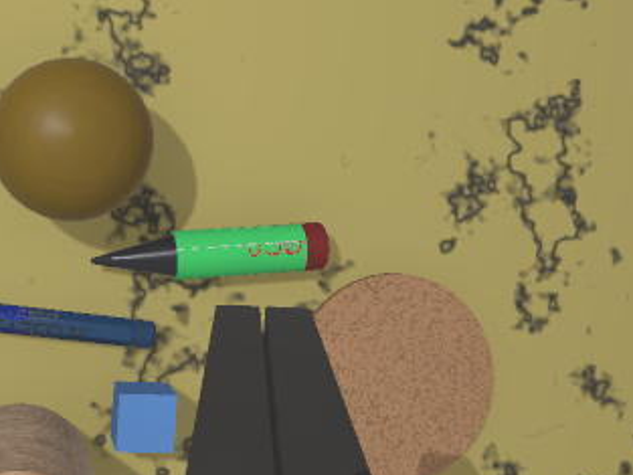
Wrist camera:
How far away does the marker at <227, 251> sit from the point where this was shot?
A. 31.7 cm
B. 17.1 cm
A
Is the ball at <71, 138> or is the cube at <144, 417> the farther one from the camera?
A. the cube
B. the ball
A
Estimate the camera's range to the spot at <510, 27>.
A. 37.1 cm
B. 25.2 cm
A
